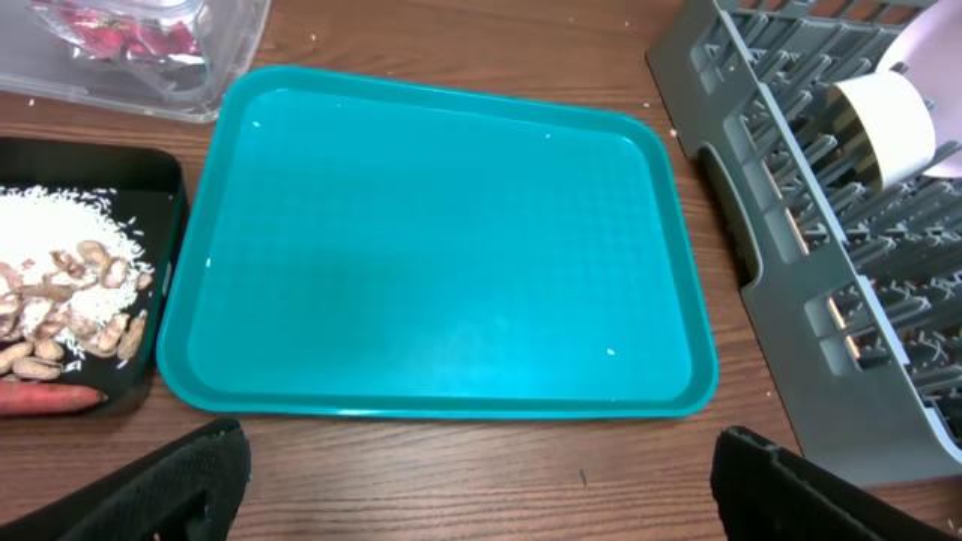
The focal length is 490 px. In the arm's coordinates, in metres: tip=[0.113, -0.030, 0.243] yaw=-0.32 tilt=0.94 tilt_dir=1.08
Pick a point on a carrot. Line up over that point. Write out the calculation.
Carrot: at (27, 398)
Where the gripper would land: (390, 495)
Offset right in the image ≈ -0.209 m
Offset up in the image ≈ 0.045 m
Image right, in the arm's axes = (cos(yaw), sin(yaw)) = (cos(-0.32), sin(-0.32)) = (0.949, -0.315)
Image up, in the arm's axes = (-sin(yaw), cos(yaw)) = (0.315, 0.949)
Move = offset right * image right + offset up * image up = -0.209 * (0.949, -0.315) + 0.045 * (0.315, 0.949) = (-0.184, 0.109) m
New position = tip + move = (0.113, -0.030) + (-0.184, 0.109) = (-0.071, 0.079) m
Length of the move = sqrt((-0.184)^2 + 0.109^2) = 0.214 m
Lined up already (within 0.02 m)? 0.214 >= 0.02, so no
